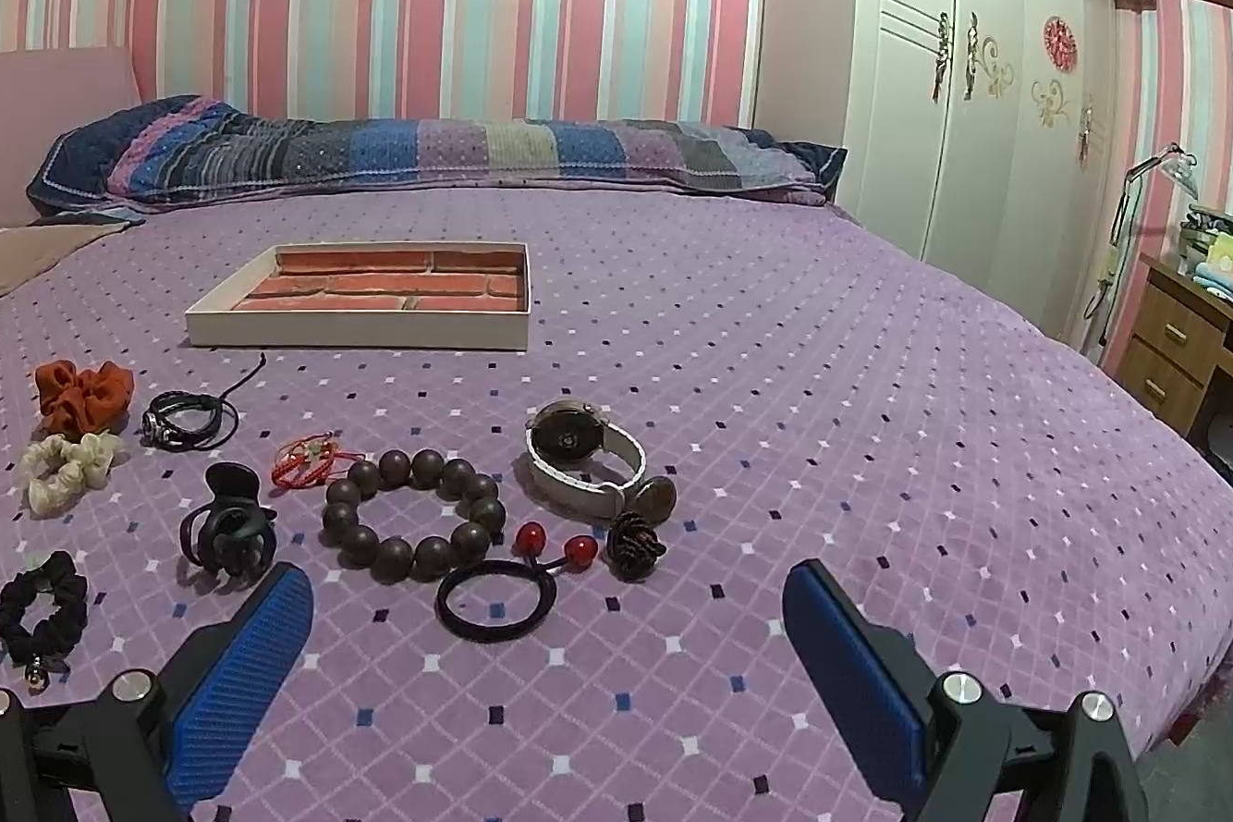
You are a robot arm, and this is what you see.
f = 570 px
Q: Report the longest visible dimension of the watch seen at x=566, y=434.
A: 9.9 centimeters
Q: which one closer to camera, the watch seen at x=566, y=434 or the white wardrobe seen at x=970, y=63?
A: The watch
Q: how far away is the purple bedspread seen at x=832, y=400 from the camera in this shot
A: 44.7 centimeters
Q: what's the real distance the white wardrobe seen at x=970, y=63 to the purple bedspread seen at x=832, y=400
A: 171.3 centimeters
